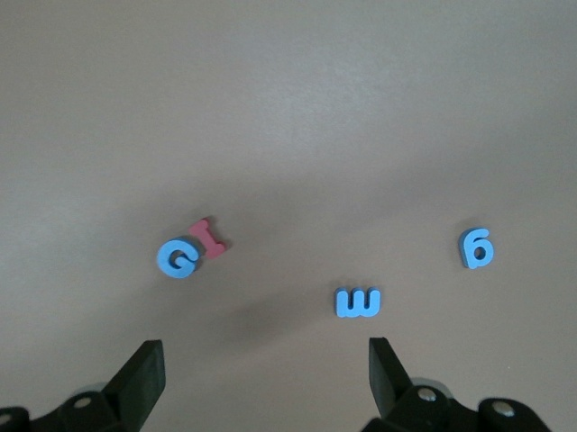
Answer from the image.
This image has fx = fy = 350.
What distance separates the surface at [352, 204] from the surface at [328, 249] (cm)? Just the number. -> 4.2
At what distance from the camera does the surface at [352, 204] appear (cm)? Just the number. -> 28.2
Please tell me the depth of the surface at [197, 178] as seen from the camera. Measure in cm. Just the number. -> 27.3
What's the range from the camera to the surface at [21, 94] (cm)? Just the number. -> 25.4
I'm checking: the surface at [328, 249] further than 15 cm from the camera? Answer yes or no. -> Yes
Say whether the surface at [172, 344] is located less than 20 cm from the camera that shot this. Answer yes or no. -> No
